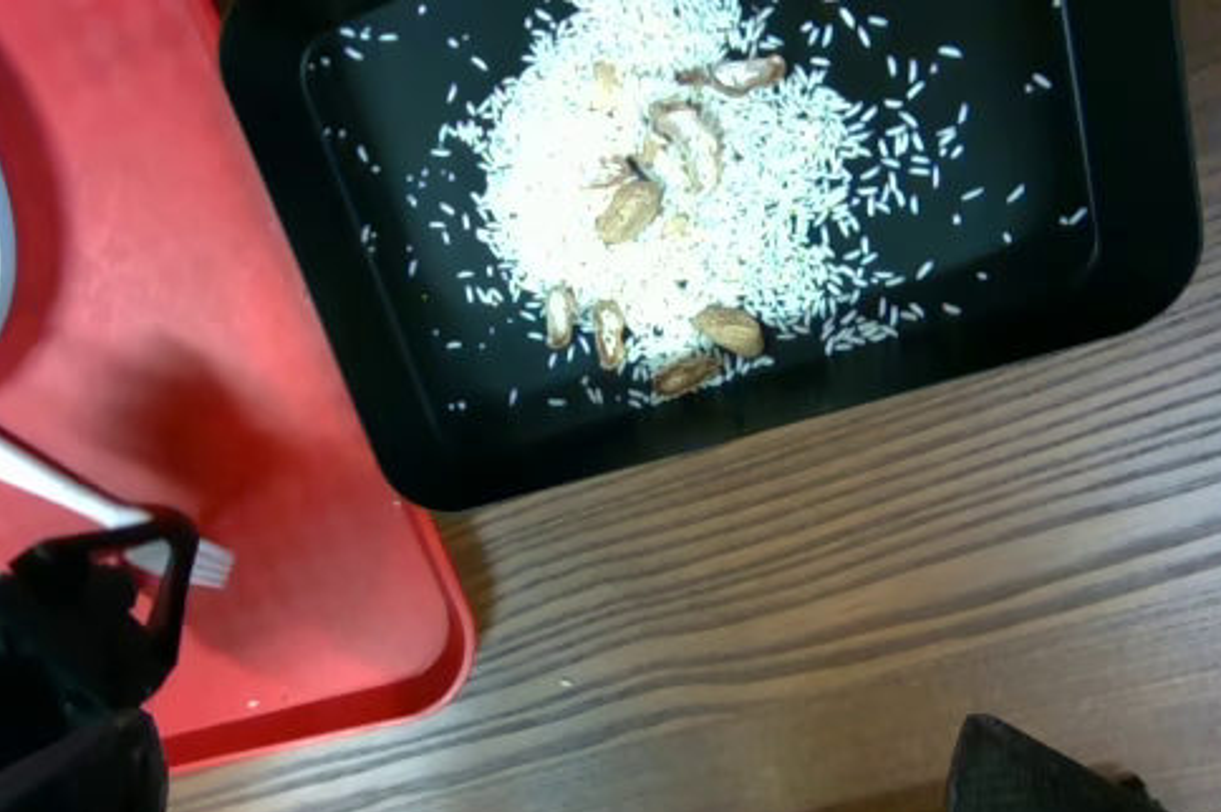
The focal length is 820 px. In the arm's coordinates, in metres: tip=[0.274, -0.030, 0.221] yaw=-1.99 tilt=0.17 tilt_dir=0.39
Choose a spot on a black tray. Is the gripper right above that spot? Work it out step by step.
Black tray: at (1093, 139)
Spot straight below the gripper: (634, 363)
Gap right in the image ≈ 0.145 m
Gap up in the image ≈ 0.081 m
Image right, in the arm's axes = (cos(yaw), sin(yaw)) = (cos(-1.99), sin(-1.99)) = (-0.407, -0.913)
Image up, in the arm's axes = (-sin(yaw), cos(yaw)) = (0.913, -0.407)
Move = gap right × image right + gap up × image up = 0.145 × (-0.407, -0.913) + 0.081 × (0.913, -0.407) = (0.015, -0.165) m
Goal = tip + move = (0.274, -0.030) + (0.015, -0.165) = (0.289, -0.195) m
Distance to move = √(0.015² + (-0.165)²) = 0.166 m
Lined up (within 0.02 m)? 0.166 ≥ 0.02, so no
